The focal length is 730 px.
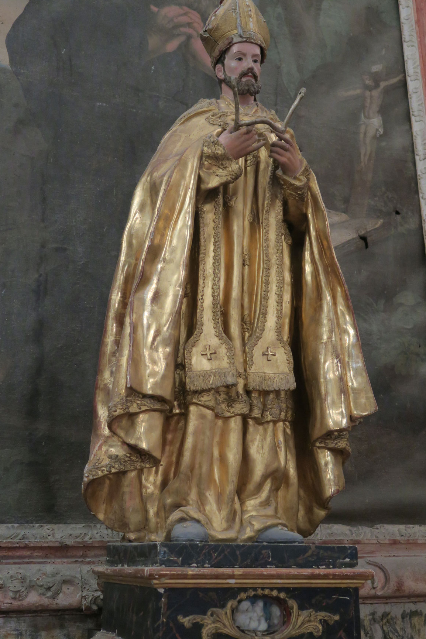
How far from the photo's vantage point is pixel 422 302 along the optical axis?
461cm

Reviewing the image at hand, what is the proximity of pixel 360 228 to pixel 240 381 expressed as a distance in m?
2.35

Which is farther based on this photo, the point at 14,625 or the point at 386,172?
the point at 386,172

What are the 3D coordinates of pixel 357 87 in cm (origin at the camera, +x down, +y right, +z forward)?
(-157, 98, 491)

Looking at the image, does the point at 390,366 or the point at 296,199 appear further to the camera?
the point at 390,366

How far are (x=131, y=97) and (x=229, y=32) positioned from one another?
4.79ft

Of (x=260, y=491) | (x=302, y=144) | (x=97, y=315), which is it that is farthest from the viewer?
(x=302, y=144)

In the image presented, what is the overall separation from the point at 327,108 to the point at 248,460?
2965mm

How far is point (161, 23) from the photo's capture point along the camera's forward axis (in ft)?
14.7

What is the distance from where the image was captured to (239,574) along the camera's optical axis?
7.07 ft

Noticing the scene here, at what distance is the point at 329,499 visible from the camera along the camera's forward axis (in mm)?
2627

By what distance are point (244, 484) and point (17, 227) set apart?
6.54 ft

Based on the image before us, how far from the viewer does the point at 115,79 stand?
4.27 m

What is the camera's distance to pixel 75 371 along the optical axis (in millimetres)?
3738

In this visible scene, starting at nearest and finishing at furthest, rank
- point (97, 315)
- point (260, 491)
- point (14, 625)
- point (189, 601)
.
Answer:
point (189, 601) → point (260, 491) → point (14, 625) → point (97, 315)

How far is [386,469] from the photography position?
13.8 feet

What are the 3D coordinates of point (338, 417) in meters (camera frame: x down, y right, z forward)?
(0.35, 0.45, 2.61)

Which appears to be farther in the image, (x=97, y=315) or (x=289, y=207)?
(x=97, y=315)

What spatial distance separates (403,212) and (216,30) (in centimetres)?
222

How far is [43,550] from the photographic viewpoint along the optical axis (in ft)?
11.1

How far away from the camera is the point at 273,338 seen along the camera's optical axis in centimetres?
266

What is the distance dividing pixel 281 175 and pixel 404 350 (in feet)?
6.75

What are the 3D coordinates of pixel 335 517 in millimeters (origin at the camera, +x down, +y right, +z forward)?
(1092, 676, 4003)
